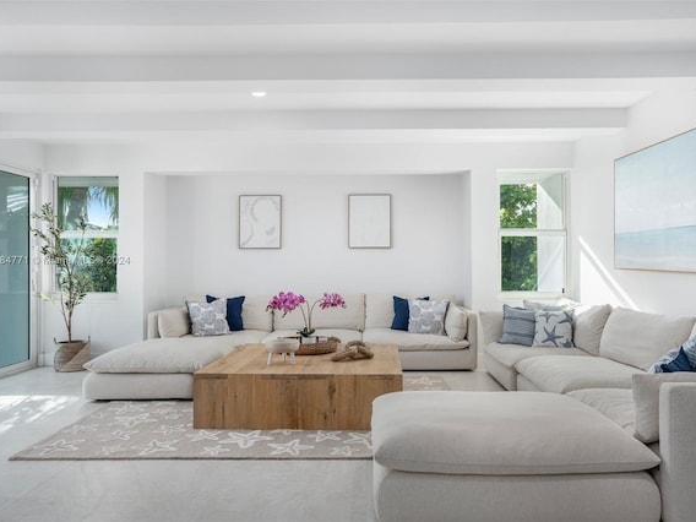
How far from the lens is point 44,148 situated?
589 cm

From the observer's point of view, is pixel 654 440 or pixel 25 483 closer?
pixel 654 440

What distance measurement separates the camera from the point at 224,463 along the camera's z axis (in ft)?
9.76

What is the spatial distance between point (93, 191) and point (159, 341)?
7.44 feet

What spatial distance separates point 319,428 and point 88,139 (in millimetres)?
4042

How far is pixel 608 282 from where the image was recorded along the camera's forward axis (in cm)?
479

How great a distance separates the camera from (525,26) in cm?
285

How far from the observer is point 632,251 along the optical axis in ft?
13.9

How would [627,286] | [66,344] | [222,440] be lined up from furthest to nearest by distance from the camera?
[66,344] → [627,286] → [222,440]

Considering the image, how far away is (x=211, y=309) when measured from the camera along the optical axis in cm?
559

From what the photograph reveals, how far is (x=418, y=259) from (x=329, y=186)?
1.41 meters

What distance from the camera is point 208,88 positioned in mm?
3568

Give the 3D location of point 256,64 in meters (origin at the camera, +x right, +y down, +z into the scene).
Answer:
(-0.60, -1.29, 3.38)

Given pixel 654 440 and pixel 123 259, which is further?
pixel 123 259

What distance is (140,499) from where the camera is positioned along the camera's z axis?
2552mm

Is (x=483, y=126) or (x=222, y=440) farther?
(x=483, y=126)

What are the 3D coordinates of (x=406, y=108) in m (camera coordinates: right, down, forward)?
(0.51, -1.34, 4.49)

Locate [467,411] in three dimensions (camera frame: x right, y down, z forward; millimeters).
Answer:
(568, 713, 2414)

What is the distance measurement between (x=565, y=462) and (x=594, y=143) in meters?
3.98

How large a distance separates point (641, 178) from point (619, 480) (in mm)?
2938

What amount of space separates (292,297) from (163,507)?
2074 mm

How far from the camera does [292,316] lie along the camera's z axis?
595 cm

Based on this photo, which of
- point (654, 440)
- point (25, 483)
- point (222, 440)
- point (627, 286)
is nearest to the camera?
point (654, 440)
